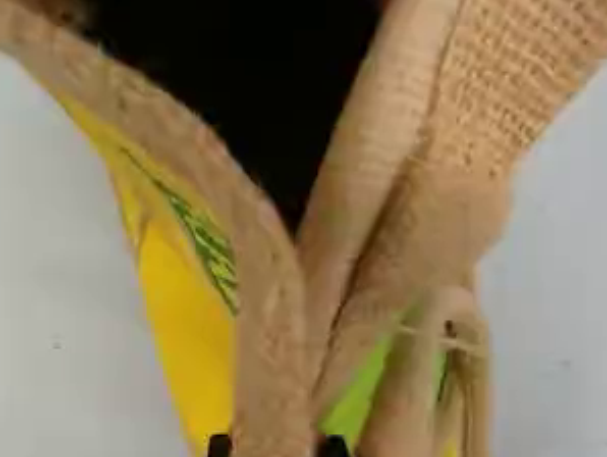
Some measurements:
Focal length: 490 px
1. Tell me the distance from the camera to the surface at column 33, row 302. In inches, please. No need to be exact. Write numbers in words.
Fourteen inches
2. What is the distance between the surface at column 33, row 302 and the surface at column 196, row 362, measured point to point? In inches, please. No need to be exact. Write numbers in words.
Seven inches
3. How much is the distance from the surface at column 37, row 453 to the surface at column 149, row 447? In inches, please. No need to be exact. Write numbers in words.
Four inches
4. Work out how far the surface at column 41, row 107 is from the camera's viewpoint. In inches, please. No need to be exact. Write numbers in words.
Fourteen inches
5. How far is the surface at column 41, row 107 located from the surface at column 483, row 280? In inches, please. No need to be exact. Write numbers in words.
Thirteen inches
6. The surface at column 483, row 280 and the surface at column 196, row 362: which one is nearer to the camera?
The surface at column 196, row 362
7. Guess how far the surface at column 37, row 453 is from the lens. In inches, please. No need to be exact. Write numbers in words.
Fifteen inches
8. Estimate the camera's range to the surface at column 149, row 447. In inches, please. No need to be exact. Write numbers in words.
Fifteen inches
